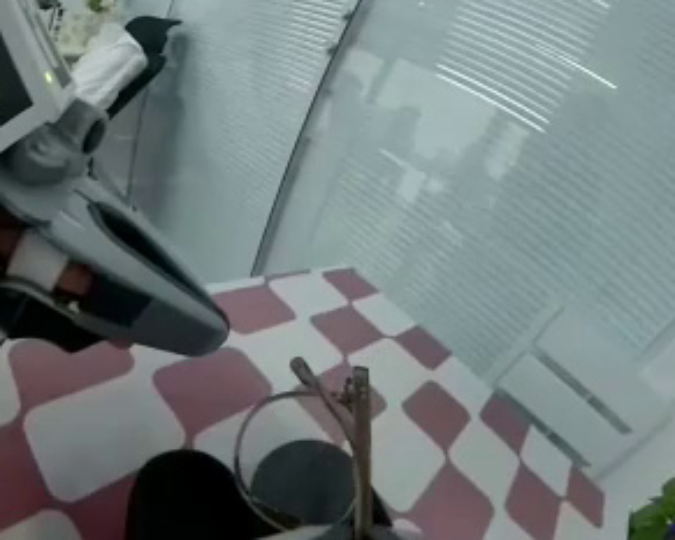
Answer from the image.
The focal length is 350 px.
> Looking at this photo, what's the depth of the point at column 567, row 163, in inches? Round it.
approx. 26 inches
> I need to know if the point at column 45, row 279 is closer than 10 inches to the camera. (yes/no)
yes
> More than 4 inches between the camera and the point at column 497, row 511? (yes/no)
yes
> How distant is the point at column 427, row 84 from the point at column 151, row 98, in inches? Round it.
approx. 53 inches
